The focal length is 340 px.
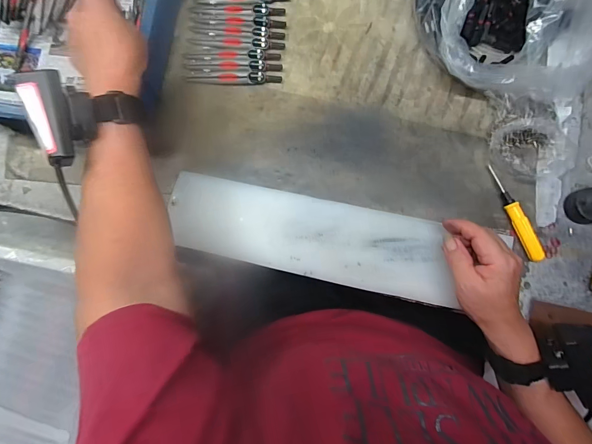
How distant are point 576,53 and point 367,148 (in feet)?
0.90

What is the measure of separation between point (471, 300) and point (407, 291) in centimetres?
7.5

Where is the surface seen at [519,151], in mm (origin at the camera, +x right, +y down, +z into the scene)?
(264, -83, 404)

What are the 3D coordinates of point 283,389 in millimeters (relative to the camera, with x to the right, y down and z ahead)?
(-10, 132, 267)

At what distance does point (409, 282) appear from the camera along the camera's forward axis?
15.44 inches

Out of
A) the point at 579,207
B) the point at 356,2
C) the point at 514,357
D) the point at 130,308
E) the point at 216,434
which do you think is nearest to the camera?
the point at 216,434

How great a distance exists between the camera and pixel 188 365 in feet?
0.72

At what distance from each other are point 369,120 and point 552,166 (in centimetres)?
21.8

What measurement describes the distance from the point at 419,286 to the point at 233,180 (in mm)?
255

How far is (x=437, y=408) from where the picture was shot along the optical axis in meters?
0.26

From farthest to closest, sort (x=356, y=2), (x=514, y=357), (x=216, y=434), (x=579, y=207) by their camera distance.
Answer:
(x=356, y=2), (x=579, y=207), (x=514, y=357), (x=216, y=434)

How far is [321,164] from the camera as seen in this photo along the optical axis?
42.6 cm

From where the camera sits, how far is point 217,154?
1.426 feet

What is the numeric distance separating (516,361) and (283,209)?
0.28 m

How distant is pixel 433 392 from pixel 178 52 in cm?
49.3

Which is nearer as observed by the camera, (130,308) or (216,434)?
(216,434)

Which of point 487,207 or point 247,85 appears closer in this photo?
point 487,207

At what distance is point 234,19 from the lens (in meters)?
0.45

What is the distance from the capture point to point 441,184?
0.41 meters

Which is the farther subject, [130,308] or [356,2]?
[356,2]

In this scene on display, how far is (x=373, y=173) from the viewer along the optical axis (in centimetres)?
42.1

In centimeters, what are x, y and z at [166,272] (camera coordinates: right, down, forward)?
(-10.8, 4.2, 28.5)

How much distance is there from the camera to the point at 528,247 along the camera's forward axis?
1.250ft
